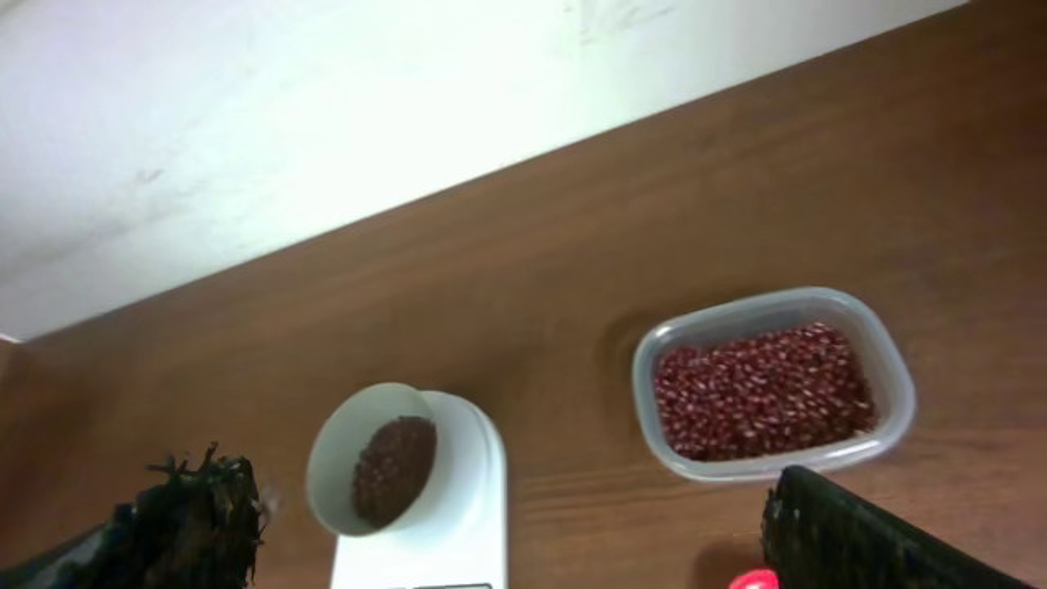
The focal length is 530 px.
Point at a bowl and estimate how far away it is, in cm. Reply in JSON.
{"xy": [782, 310], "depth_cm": 37.1}
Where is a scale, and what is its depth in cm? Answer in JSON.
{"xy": [442, 548], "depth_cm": 41.3}
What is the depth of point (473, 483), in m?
0.421
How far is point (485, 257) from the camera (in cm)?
59.9
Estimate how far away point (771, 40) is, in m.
0.553
